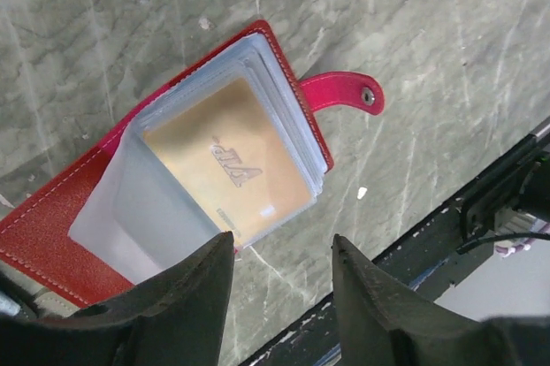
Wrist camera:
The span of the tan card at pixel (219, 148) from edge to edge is 54 millimetres.
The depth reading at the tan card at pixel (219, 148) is 187 millimetres.
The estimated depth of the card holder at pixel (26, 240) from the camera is 156 millimetres.
